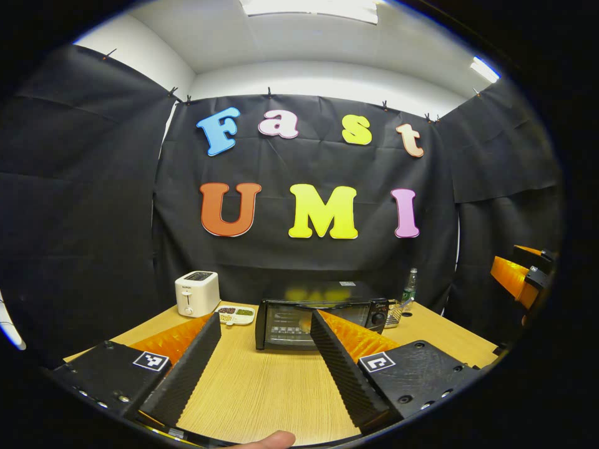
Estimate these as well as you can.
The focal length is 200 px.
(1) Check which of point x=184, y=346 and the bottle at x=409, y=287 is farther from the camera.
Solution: The bottle at x=409, y=287
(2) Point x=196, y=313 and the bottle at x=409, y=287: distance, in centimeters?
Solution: 79.0 centimeters
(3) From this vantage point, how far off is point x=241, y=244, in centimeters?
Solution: 85.1 centimeters
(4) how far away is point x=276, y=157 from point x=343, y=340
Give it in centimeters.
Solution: 95.6 centimeters
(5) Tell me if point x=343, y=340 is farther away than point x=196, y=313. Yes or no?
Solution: No
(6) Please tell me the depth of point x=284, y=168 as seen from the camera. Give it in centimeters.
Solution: 92.6 centimeters
